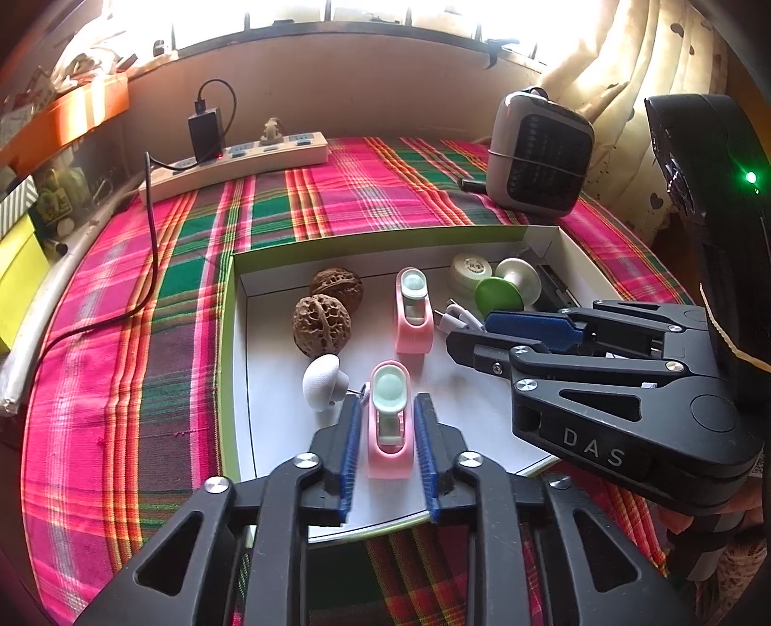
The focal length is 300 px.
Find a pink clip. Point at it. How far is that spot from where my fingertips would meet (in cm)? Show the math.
Where the fingertips would meet: at (384, 404), depth ≈ 13.1 cm
Pink clip: at (413, 322), depth ≈ 14.6 cm
Ahead = object depth − fingertip depth = 14.6 − 13.1 = 1.5 cm
Right of the fingertips ≈ 1.4 cm
Down from the fingertips ≈ -3.7 cm
Distance = √(ahead² + right² + down²) = √(1.5² + 1.4² + (-3.7)²) = 4.2 cm
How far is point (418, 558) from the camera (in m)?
0.096
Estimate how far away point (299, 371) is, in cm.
14.5
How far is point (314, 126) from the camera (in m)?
0.423
